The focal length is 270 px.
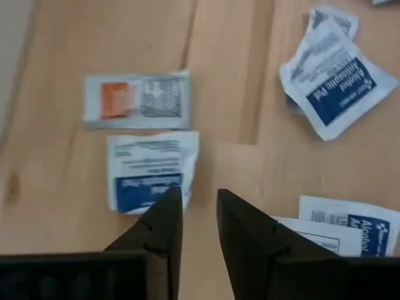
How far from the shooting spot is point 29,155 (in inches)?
5.71

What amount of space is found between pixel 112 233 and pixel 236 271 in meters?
0.09

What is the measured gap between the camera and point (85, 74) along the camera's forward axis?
5.90 inches

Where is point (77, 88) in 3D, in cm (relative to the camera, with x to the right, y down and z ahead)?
(-7.0, -3.5, 14.9)

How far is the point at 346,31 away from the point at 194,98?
3.63 inches

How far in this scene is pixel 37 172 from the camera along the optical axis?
0.14 metres

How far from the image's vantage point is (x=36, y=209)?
0.14 metres

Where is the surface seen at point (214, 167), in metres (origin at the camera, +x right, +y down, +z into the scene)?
(0.008, 0.010, 0.152)

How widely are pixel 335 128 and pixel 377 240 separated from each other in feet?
0.21

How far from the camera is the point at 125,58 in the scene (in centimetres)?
15.1

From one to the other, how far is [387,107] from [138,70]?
0.460ft

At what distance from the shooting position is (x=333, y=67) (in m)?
0.15

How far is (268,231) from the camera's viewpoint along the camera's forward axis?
7.2cm

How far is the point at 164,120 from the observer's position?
0.492 ft

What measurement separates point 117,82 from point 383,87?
14.5 centimetres

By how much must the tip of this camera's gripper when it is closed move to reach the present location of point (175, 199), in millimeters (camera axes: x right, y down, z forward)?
(-9, -3, -17)

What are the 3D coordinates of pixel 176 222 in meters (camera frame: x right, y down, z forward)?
(-0.007, 0.021, 0.076)

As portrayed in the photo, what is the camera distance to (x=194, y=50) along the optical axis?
0.15 m

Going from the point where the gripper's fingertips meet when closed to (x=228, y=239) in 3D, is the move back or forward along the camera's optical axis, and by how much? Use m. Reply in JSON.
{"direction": "back", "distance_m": 0.021}

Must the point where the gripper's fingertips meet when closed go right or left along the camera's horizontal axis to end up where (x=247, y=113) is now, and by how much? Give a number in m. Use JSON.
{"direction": "right", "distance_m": 0.026}

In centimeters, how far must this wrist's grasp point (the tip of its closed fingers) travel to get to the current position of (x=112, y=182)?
6.2

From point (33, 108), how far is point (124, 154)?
59 millimetres
